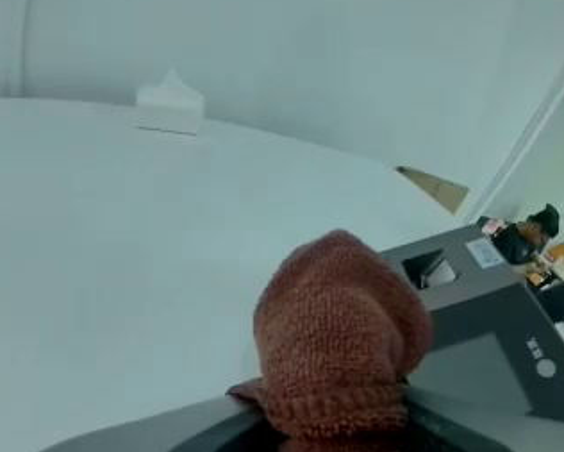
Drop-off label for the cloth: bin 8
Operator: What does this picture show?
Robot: It shows a reddish-brown cloth held in a gripper above a white table, with a tissue box at the back and a dark grey box-like object on the right.
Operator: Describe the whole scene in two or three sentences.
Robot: A gripper at the bottom of the view holds up a bunched reddish-brown cloth over a large white surface with a curved edge. A white tissue box sits near the far edge, and a dark grey box-like object with a label is on the right. Behind the surface is a pale wall, with some cluttered items at the far right.
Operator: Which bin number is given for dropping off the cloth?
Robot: The cloth should go in bin 8.
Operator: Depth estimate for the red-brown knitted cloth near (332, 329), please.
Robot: The distance from the camera to the red-brown knitted cloth near (332, 329) is 7.5 centimetres.
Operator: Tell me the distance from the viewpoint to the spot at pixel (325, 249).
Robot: The spot at pixel (325, 249) has a depth from the camera of 9.7 centimetres.
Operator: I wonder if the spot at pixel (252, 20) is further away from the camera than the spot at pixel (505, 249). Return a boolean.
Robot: False
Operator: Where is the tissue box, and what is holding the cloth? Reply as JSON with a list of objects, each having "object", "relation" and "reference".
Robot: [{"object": "tissue box", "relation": "on", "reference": "white surface"}, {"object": "reddish-brown cloth", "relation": "held by", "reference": "gripper"}]
